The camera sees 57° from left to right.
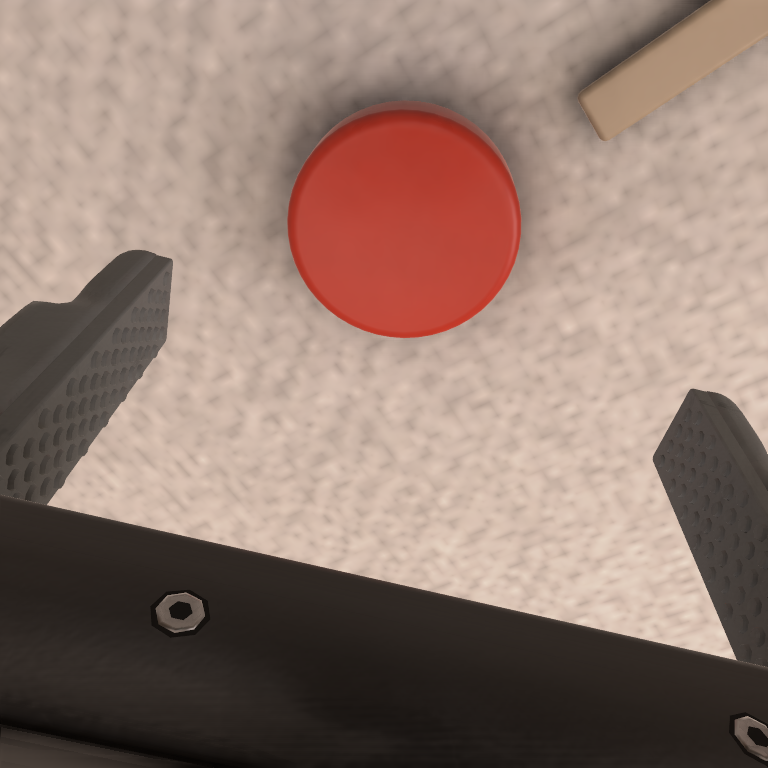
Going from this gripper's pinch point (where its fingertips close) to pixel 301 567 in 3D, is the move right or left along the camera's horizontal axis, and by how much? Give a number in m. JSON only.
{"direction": "left", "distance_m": 0.017}

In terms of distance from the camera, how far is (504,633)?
64 mm

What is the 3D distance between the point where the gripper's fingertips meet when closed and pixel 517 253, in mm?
75

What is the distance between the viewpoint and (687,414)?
0.148 m

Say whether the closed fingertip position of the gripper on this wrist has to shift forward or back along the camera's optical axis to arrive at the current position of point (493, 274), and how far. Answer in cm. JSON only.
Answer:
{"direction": "forward", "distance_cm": 6.0}

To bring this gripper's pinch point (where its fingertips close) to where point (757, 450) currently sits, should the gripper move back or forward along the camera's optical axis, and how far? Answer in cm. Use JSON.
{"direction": "back", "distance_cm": 2.0}

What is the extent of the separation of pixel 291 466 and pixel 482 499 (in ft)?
0.254

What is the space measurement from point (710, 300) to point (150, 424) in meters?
0.208

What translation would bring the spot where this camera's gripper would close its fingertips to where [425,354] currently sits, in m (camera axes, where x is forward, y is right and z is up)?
(0.098, 0.006, 0.006)

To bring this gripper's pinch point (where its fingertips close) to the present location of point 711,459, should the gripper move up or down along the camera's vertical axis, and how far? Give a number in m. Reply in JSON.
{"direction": "down", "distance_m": 0.019}

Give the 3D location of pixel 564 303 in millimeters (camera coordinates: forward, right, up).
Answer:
(237, 60, 27)

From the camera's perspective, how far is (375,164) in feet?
0.650

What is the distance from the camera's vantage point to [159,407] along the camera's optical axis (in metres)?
0.271

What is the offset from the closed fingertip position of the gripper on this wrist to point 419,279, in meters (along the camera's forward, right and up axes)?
(0.062, 0.002, 0.027)

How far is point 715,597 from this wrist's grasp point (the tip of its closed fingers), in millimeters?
71

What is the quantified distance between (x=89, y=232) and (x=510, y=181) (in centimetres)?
13.9

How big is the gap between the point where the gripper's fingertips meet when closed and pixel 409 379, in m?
0.104

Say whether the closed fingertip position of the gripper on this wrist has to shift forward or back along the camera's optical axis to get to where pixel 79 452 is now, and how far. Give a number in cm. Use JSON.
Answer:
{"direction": "back", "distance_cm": 3.7}

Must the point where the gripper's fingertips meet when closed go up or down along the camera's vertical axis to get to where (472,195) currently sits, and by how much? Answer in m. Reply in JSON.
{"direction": "up", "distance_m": 0.049}

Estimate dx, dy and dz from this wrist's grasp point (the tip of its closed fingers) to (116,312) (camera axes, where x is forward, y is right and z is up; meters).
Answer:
(-0.032, -0.055, 0.008)
